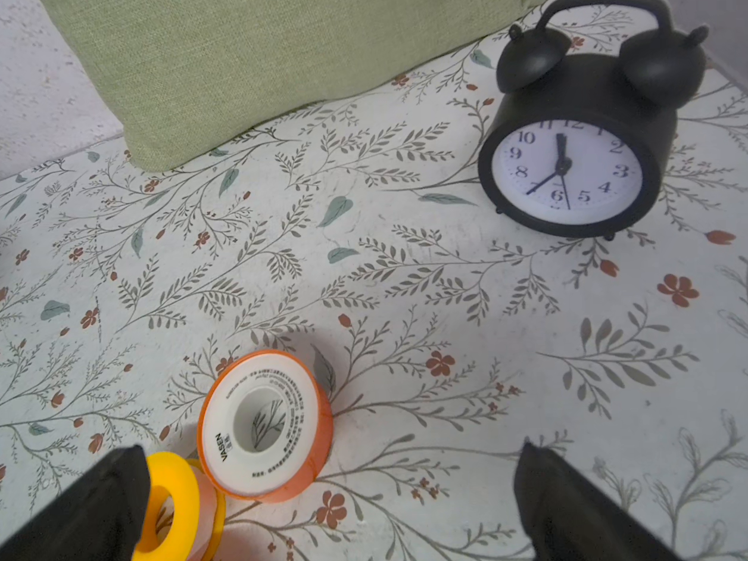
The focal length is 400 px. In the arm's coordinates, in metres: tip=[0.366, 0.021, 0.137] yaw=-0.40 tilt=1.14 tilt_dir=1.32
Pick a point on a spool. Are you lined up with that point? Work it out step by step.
Spool: pixel (266, 413)
Going straight down, the gripper lands at: (414, 525)
Gap right in the picture: about -0.083 m
Gap up in the picture: about 0.056 m
Picture right, in the arm's axes = (cos(yaw), sin(yaw)) = (cos(-0.40), sin(-0.40)) = (0.921, -0.389)
Picture up, in the arm's axes = (-sin(yaw), cos(yaw)) = (0.389, 0.921)
Move = gap right * picture right + gap up * picture up = -0.083 * (0.921, -0.389) + 0.056 * (0.389, 0.921) = (-0.055, 0.084) m
Target = tip + move = (0.366, 0.021) + (-0.055, 0.084) = (0.311, 0.105) m
Distance to move = sqrt((-0.055)^2 + 0.084^2) = 0.100 m
Lined up (within 0.02 m)? 0.100 >= 0.02, so no
